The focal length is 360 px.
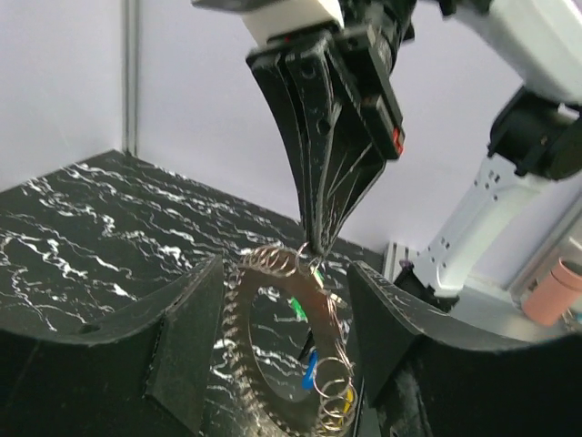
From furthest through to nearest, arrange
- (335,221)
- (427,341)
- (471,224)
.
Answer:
(471,224) > (335,221) > (427,341)

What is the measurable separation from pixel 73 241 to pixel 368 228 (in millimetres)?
624

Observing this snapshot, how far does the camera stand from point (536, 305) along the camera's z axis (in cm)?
73.4

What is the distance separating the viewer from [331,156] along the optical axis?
0.713 ft

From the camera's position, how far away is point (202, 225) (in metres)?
0.737

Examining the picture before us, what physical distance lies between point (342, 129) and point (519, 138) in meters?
0.290

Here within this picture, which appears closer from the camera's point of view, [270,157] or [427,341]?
[427,341]

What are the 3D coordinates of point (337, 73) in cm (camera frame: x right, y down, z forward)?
(2.5, -8.1, 19.2)

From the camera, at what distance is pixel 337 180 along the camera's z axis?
0.227 meters

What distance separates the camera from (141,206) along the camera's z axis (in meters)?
0.740

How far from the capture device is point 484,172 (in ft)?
1.436

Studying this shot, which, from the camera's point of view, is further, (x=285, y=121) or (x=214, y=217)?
(x=214, y=217)

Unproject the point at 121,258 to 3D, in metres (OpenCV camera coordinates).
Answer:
(-0.293, 0.062, 0.606)

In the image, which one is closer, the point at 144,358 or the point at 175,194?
the point at 144,358

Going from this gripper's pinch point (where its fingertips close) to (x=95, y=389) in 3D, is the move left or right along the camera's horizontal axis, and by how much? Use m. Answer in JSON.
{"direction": "left", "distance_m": 0.029}

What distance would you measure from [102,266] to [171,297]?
22.14 inches

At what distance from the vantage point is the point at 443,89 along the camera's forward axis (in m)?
0.680

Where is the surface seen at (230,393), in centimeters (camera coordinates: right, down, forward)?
(-8.0, 22.2, 45.6)

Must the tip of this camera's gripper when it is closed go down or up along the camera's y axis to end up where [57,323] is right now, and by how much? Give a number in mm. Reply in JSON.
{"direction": "down", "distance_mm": 119}

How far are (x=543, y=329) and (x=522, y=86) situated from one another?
55.7 cm

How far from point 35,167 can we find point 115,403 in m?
0.849

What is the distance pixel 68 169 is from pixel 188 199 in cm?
27.4

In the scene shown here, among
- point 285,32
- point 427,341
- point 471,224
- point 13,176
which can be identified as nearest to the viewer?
point 427,341

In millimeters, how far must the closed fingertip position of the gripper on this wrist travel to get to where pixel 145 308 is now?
71

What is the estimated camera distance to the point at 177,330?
91 mm

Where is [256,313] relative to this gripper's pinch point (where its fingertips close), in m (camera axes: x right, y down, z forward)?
(-0.056, 0.131, 0.430)

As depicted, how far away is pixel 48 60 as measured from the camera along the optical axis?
66.9 cm
